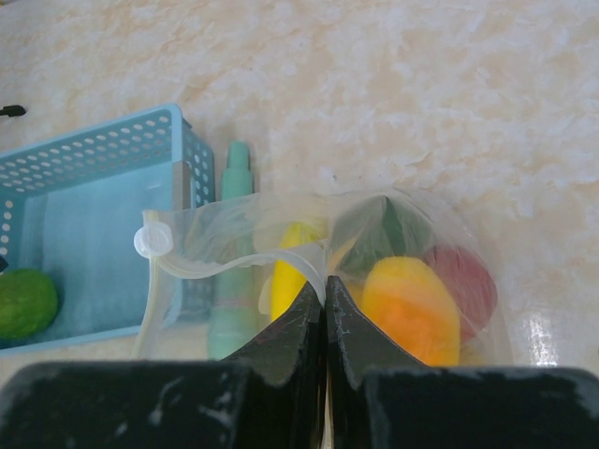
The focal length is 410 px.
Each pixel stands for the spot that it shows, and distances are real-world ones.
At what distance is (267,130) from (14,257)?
0.344 m

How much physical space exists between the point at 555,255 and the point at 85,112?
576 millimetres

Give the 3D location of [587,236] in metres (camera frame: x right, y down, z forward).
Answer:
(0.237, 0.010, 0.311)

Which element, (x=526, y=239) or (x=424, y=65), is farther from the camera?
(x=424, y=65)

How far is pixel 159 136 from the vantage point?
0.434 m

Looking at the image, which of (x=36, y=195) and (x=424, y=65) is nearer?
(x=424, y=65)

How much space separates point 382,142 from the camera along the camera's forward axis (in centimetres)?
39.8

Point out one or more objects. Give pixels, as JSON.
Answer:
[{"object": "bag", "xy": [406, 220]}, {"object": "zipper", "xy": [219, 267]}]

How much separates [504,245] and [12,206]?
1.843ft

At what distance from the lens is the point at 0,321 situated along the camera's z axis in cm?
42.6

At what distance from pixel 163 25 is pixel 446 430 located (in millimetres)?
627

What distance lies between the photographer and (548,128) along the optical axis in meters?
0.345

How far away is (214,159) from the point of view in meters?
0.464

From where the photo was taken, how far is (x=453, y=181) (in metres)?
0.363

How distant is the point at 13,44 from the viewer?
0.658 meters

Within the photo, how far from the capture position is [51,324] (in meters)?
0.477

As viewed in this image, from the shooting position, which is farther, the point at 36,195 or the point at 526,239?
the point at 36,195

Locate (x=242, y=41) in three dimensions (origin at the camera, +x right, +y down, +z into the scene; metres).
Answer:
(-0.068, -0.222, 0.499)
